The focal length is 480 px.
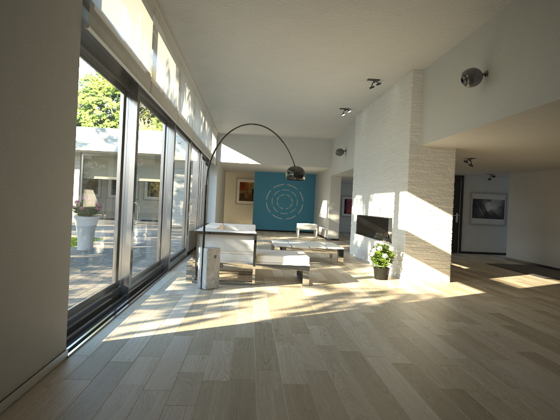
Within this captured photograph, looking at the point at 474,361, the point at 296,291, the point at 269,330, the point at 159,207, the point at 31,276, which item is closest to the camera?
the point at 31,276

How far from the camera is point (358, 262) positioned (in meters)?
9.12

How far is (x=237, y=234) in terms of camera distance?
19.7ft

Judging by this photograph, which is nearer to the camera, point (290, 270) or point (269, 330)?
point (269, 330)

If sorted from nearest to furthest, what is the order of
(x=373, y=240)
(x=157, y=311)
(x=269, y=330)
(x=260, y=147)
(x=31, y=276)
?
(x=31, y=276) < (x=269, y=330) < (x=157, y=311) < (x=373, y=240) < (x=260, y=147)

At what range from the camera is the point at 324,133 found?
44.2 ft

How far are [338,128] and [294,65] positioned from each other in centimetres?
569

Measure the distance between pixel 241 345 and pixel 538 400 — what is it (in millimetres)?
1875

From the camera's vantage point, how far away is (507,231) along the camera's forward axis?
1103cm

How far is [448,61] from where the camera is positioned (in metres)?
6.12

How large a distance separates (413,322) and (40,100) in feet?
11.5

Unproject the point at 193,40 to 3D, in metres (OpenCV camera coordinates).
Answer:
(-1.10, -2.08, 6.16)

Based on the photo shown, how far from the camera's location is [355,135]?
10.7 meters

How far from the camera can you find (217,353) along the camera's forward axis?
10.7 feet

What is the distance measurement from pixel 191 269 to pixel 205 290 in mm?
589

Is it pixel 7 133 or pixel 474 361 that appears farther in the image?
pixel 474 361

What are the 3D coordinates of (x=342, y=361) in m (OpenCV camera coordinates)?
(0.41, 1.04, 3.21)

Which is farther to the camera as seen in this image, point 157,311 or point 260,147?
point 260,147

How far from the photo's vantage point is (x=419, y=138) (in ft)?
23.0

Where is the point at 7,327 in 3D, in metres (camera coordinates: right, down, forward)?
(-1.27, 0.58, 2.26)

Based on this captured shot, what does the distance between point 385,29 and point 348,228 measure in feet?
46.6

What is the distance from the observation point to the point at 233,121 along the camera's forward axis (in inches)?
479

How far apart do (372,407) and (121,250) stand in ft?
10.8
